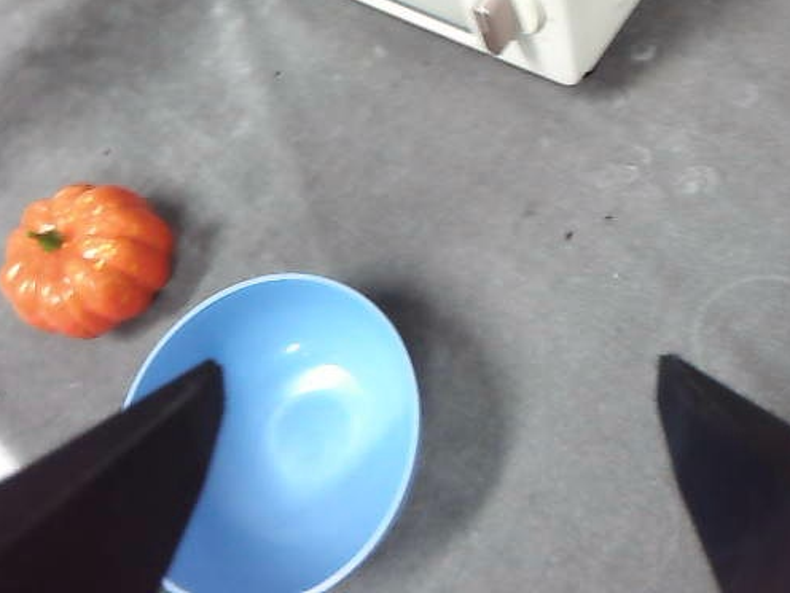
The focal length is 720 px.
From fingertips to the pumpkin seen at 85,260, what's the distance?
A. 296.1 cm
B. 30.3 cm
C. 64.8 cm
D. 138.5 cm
B
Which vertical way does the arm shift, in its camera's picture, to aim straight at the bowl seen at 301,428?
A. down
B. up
A
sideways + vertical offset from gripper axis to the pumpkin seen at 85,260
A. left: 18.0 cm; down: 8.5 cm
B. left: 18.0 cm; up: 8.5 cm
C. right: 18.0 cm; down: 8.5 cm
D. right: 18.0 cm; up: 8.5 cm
A
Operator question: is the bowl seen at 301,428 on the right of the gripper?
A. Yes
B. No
B
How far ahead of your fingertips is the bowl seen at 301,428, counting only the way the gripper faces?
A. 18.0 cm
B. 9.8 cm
A
